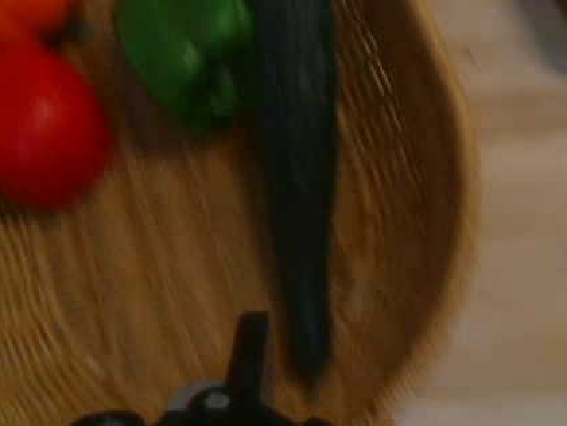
**Question:** How far does the camera sit from pixel (385, 321)? No need to be exact.
**Answer:** 37 cm

**Question:** Now find how far pixel (249, 209) is from pixel (486, 374). No need to be exact.
**Answer:** 14 cm

**Question:** Give me the range from the camera to pixel (6, 193). No need to be exact.
**Answer:** 39 cm

**Question:** Could you tell me how far apart pixel (385, 321) and pixel (488, 196) really are? No need to be exact.
**Answer:** 8 cm

**Question:** Need depth of pixel (249, 209) from the camera. No need to be exact.
**Answer:** 41 cm

